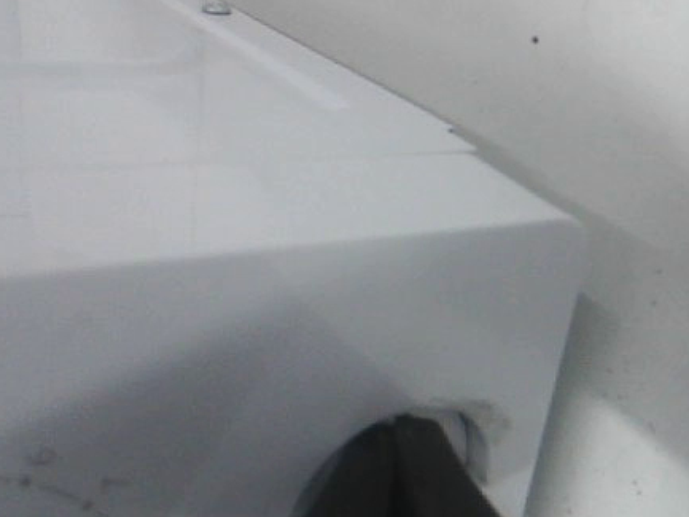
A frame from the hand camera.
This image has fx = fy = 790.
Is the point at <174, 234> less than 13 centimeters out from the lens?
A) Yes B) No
A
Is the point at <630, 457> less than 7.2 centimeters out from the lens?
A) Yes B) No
B
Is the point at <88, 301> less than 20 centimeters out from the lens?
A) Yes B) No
A
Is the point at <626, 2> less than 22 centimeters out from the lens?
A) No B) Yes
B
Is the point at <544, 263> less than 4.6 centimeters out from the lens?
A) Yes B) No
B
